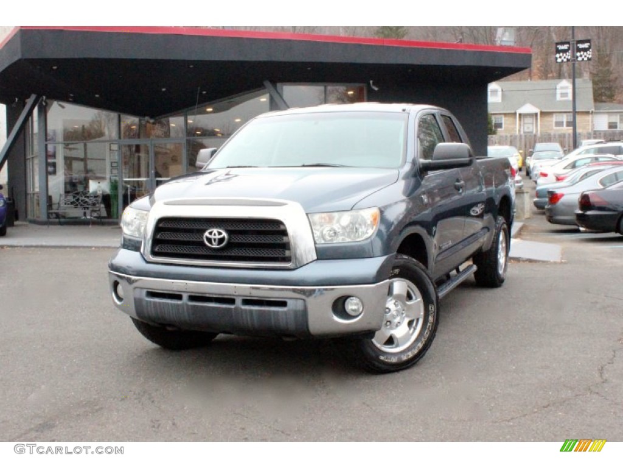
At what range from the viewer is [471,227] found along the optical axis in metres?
6.64

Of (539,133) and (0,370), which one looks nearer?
(0,370)

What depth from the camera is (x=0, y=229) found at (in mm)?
16016

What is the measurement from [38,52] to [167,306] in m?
11.3

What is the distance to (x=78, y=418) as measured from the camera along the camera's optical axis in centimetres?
410

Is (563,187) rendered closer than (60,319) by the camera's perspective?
No

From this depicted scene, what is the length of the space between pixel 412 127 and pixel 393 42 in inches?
405

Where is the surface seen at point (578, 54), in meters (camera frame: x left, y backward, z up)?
(-14.79, -38.12, 9.91)

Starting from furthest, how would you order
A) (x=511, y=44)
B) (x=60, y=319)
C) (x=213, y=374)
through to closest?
(x=511, y=44), (x=60, y=319), (x=213, y=374)

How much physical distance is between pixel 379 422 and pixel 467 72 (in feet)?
45.7

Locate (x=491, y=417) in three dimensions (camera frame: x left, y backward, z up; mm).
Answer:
(-1053, -4035, -1071)

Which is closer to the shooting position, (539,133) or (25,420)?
(25,420)

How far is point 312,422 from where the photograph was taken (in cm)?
401

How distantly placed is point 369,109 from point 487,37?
4854 cm

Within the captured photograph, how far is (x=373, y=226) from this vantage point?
4.46 metres

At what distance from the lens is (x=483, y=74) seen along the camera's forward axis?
16.9 m

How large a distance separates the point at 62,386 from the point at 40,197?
53.1ft

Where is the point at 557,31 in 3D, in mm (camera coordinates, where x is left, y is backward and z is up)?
(-24397, -68312, 19994)

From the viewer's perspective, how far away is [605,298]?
7.54 m

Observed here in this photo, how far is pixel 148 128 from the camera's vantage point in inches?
788

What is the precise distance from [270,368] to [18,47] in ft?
38.6

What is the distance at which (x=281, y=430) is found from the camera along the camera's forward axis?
3910 millimetres

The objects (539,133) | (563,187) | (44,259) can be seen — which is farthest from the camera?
(539,133)
